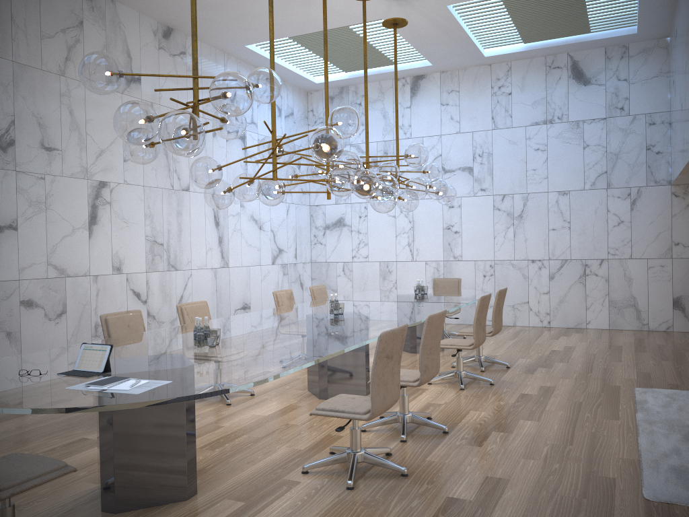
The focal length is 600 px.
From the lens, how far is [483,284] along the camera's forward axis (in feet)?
37.9

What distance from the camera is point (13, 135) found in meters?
6.81

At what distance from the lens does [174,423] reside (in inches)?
143

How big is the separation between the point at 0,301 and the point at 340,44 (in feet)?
22.3

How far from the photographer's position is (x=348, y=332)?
16.3 ft

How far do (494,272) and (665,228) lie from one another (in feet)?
9.87

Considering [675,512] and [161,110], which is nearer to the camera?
[675,512]

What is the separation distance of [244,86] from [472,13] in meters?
6.64

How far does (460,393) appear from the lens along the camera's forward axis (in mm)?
6207

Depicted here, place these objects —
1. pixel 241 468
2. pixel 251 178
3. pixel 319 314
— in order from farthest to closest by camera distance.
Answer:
pixel 319 314 → pixel 251 178 → pixel 241 468

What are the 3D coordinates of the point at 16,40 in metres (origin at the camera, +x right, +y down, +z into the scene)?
(-3.77, -2.50, 6.86)

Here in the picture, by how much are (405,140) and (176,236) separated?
5.25 meters

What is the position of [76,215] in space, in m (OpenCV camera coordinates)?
(-3.40, -0.54, 7.57)

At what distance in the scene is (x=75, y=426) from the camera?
5306 millimetres

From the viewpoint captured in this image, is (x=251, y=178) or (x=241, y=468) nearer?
(x=241, y=468)

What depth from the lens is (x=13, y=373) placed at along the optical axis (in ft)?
11.5

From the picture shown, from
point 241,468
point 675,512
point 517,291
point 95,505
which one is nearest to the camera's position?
point 675,512

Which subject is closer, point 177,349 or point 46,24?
point 177,349

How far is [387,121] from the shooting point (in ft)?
40.4

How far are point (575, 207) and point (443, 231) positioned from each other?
2.48 m

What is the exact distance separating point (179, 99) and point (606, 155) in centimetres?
737

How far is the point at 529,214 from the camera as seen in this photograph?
439 inches

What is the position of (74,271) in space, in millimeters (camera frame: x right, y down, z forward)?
(-3411, 166, 7535)
